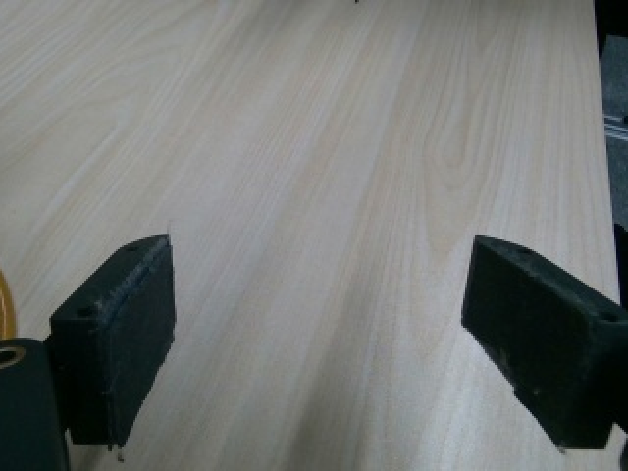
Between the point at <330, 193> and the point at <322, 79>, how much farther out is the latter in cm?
That's about 4.4 centimeters.
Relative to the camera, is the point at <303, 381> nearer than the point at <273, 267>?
Yes.
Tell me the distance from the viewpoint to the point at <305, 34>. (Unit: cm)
Roughly 25.7 centimeters.
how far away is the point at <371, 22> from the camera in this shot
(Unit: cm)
Close to 27.0 centimeters.
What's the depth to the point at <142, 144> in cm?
19.6 centimeters from the camera.
